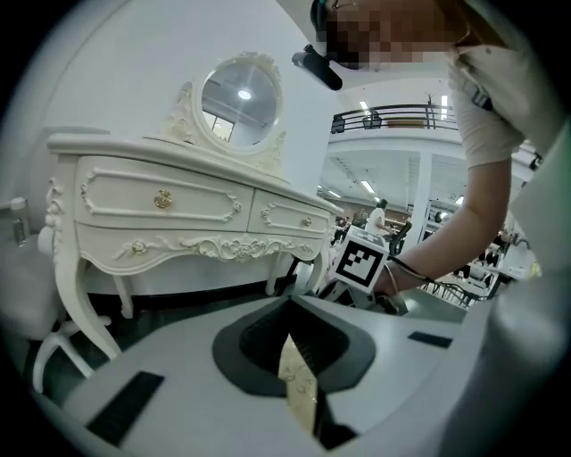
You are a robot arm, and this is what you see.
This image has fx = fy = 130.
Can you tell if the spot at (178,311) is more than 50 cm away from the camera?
yes
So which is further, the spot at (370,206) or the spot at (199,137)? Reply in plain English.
The spot at (370,206) is the more distant one.
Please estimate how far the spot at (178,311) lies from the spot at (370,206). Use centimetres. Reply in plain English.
roughly 606.9 cm
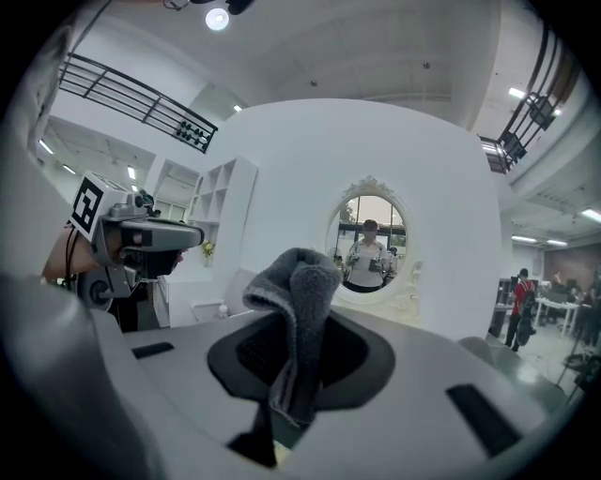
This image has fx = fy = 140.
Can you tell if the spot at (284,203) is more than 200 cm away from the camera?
no
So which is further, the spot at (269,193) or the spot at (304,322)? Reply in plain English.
The spot at (269,193) is the more distant one.
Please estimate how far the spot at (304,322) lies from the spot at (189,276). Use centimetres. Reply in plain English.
roughly 131.9 cm
